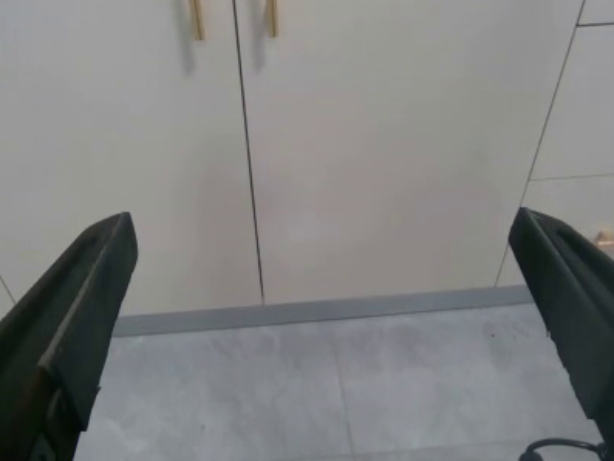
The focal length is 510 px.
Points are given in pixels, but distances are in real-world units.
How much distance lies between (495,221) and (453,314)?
9.82 inches

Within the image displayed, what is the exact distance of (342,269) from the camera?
83.7 centimetres

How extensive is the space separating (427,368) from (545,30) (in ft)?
1.877

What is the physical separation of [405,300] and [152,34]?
664 mm

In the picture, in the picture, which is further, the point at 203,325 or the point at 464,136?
the point at 203,325

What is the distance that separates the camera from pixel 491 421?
83.1 centimetres

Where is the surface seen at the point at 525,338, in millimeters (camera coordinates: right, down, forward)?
(412, 204, 950)

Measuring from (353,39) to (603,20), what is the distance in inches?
12.04

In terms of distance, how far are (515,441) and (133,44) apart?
0.805 meters

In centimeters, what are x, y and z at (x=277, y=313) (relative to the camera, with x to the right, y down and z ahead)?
(-5.7, 16.1, 96.6)

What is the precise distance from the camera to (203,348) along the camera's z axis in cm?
93.8

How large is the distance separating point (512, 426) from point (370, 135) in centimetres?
54.1

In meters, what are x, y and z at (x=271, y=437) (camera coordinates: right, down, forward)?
(-0.058, 0.340, 0.809)

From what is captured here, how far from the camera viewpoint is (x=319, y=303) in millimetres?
938

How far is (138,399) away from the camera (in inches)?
33.67

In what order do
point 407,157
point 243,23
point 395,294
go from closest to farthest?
point 243,23, point 407,157, point 395,294

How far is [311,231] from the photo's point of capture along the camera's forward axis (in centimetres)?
77.3

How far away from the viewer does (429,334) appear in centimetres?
95.6

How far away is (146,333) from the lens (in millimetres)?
946

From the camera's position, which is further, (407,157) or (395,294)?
(395,294)

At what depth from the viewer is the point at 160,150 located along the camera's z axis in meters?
0.652

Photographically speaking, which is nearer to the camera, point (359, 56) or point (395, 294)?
point (359, 56)

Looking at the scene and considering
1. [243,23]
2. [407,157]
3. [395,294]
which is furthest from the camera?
[395,294]
